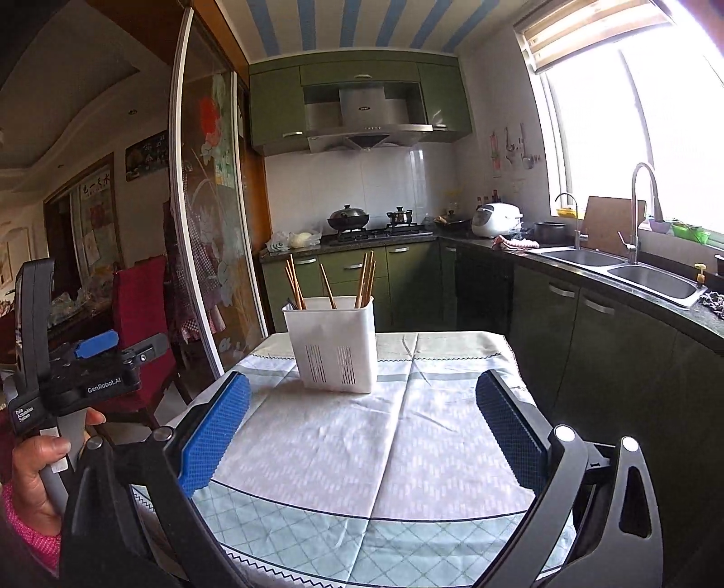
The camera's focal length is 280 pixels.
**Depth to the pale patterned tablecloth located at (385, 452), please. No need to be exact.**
Approximately 0.3 m.

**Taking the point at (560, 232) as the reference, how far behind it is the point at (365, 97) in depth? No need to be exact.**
by 0.6 m

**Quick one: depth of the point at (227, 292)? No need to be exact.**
Close to 1.3 m.

